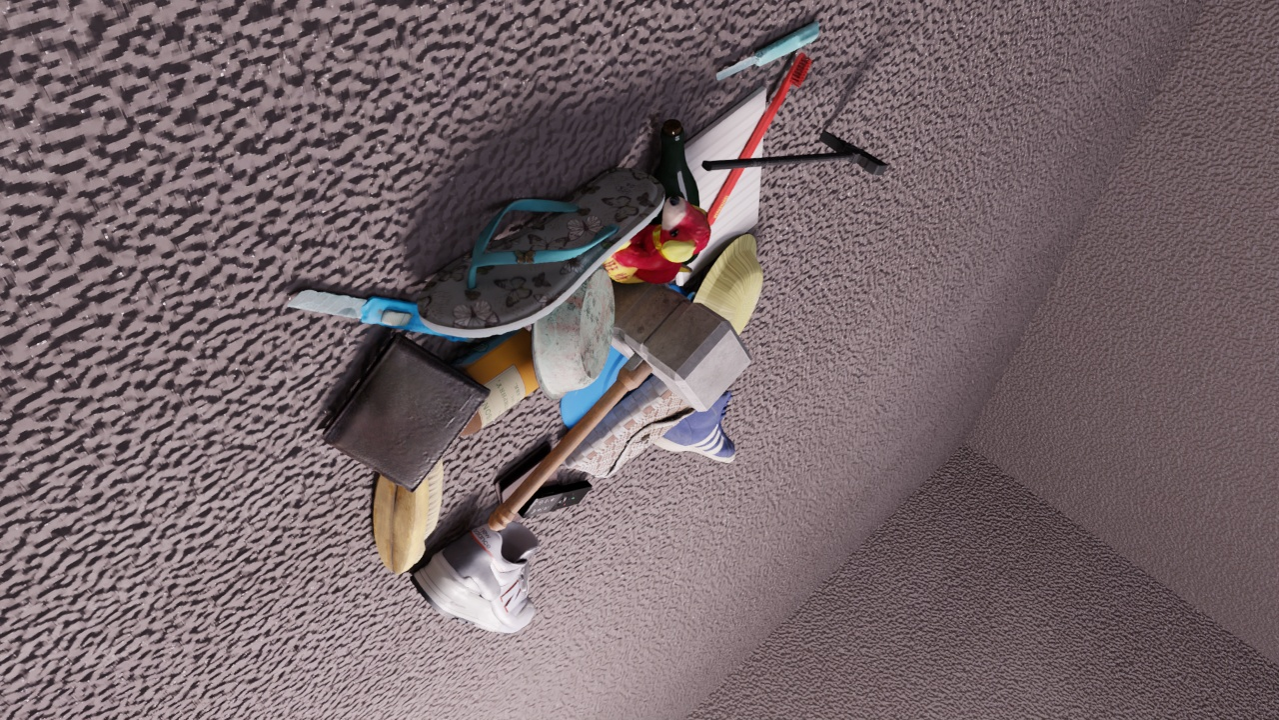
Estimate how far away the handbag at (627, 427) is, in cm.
116.6
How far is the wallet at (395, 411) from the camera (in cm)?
81.4
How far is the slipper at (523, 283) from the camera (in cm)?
80.7
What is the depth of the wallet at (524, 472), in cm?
114.3
